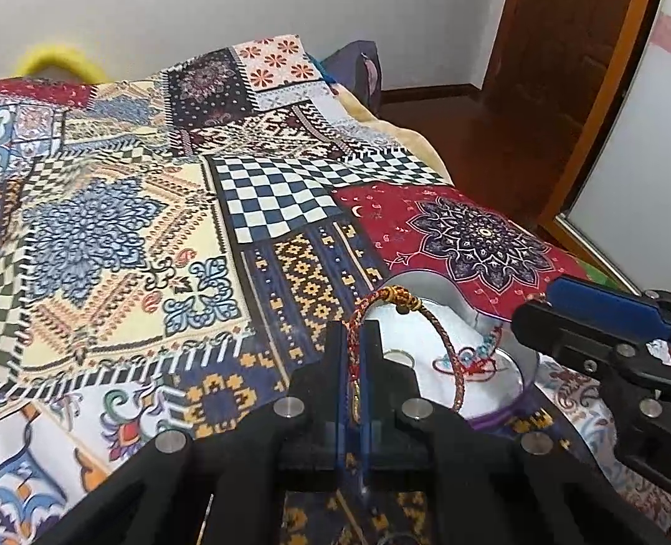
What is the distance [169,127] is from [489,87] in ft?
6.21

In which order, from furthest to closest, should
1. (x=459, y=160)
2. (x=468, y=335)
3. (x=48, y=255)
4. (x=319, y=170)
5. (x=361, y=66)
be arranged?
(x=459, y=160) > (x=361, y=66) > (x=319, y=170) > (x=48, y=255) > (x=468, y=335)

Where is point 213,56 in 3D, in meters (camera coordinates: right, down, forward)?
(-0.235, -0.397, 0.607)

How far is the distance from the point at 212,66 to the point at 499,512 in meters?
0.71

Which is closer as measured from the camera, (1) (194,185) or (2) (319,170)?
(1) (194,185)

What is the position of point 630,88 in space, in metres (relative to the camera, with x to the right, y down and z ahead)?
(0.816, -0.493, 0.732)

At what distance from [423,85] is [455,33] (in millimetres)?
337

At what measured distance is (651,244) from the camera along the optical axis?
33.00 inches

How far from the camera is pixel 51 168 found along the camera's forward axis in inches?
14.68

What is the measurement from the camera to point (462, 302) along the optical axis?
208 mm

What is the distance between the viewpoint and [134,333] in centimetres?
21.6

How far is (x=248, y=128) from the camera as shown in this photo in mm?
538

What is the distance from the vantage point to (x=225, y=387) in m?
0.20

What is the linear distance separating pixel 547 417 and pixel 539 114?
190.9 centimetres

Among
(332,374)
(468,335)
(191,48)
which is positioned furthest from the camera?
(191,48)

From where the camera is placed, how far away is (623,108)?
78.0 cm

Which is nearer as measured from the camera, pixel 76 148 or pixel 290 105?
pixel 76 148

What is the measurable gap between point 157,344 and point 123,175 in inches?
6.81

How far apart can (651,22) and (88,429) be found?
50.29 inches

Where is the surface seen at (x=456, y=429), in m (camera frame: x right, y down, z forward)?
(0.025, 0.033, 0.073)

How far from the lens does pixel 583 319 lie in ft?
0.38

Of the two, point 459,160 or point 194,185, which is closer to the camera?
point 194,185

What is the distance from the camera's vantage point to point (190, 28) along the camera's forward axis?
1042 millimetres
